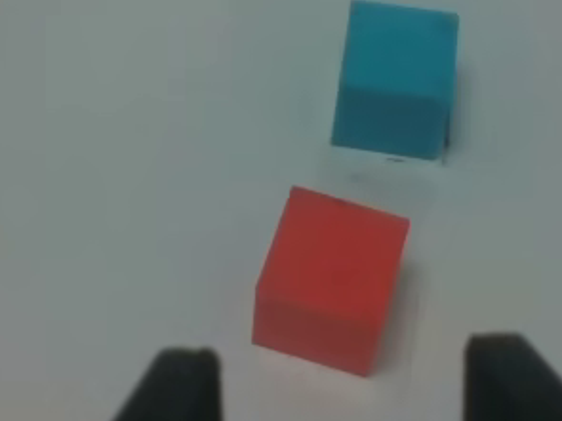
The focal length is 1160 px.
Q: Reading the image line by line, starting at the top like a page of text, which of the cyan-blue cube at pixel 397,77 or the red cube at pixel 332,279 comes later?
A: The red cube
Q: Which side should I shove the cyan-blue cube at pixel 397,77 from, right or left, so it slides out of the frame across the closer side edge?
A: Left
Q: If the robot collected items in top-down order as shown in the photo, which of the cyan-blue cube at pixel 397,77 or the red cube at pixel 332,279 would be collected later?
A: The red cube
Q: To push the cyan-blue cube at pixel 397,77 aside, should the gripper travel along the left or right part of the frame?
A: Right
